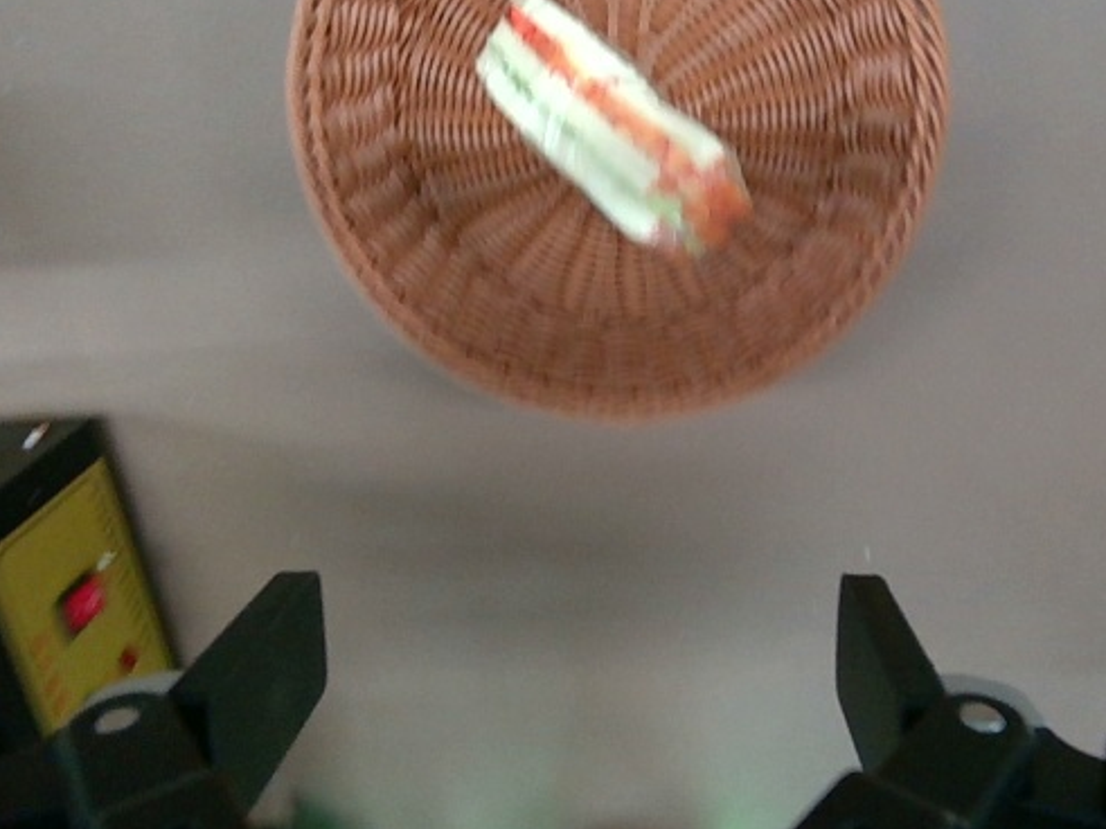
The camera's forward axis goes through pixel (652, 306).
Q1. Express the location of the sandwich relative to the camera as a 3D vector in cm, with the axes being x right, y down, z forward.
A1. -1.6, -7.1, 34.2

